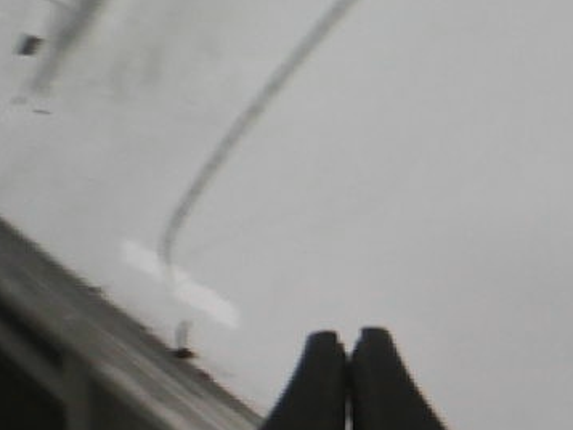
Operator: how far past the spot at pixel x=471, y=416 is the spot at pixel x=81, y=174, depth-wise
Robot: About 80 mm.
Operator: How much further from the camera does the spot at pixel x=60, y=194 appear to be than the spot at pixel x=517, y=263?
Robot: About 78 mm.
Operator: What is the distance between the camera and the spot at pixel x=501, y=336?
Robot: About 213 mm.
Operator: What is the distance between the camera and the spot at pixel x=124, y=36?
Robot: About 304 mm.
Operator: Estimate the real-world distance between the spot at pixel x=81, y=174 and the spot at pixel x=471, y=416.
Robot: About 163 mm.
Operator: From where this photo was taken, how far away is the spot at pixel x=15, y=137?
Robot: About 311 mm.
